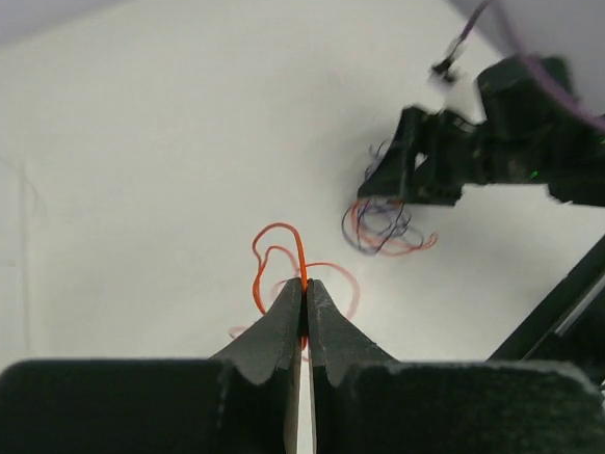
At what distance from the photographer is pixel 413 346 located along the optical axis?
49.2 centimetres

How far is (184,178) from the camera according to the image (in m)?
0.518

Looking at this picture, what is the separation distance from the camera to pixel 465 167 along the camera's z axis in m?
0.416

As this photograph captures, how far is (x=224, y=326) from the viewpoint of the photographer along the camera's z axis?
463 mm

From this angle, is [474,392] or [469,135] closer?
[474,392]

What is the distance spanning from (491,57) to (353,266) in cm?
45.6

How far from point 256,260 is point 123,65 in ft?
1.066

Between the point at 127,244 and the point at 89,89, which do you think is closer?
the point at 127,244

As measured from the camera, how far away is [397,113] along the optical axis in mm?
612

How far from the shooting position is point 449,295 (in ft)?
1.720

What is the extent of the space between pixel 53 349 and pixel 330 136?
1.390 ft

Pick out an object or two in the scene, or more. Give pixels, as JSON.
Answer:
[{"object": "thin red-orange wire", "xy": [301, 263]}]

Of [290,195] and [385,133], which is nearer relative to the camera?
[290,195]

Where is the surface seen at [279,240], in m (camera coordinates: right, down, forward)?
(-0.029, 0.017, 0.511)

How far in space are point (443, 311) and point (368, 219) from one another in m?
0.152

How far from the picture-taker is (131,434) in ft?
0.098

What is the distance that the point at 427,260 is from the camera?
0.537 metres

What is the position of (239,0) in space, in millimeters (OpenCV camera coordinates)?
(-97, -349, 638)
